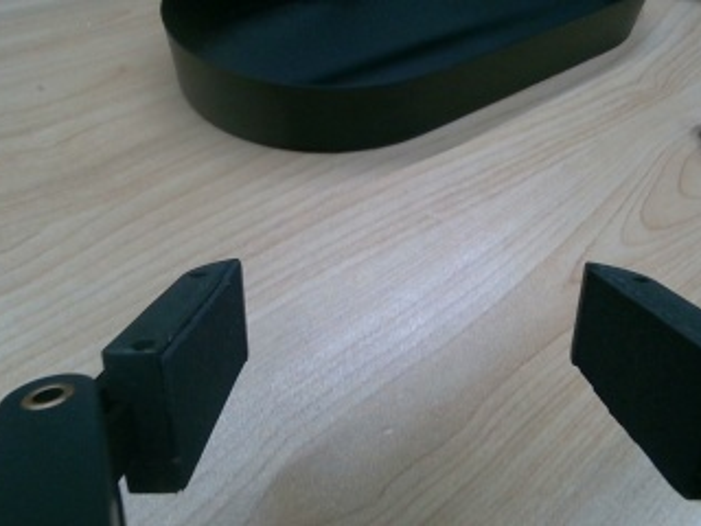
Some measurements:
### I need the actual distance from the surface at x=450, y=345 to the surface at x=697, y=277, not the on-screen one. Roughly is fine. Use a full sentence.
The distance from the surface at x=450, y=345 to the surface at x=697, y=277 is 4 inches.

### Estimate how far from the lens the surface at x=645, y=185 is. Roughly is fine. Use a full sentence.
From where the picture was taken, the surface at x=645, y=185 is about 8 inches away.

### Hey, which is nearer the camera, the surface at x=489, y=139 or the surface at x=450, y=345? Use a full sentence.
Checking the surface at x=489, y=139 against the surface at x=450, y=345, the one with less depth is the surface at x=450, y=345.

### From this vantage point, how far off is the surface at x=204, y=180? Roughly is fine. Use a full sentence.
The surface at x=204, y=180 has a depth from the camera of 7 inches.

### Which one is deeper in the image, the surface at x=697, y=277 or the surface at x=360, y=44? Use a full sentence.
Ranking the surface at x=360, y=44 and the surface at x=697, y=277 by depth, the farther comes out as the surface at x=360, y=44.

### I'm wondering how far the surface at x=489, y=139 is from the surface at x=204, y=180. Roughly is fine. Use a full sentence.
The segment joining the surface at x=204, y=180 and the surface at x=489, y=139 has a length of 5 inches.

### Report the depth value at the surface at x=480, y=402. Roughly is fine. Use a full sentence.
The scene depth at the surface at x=480, y=402 is 5 inches.

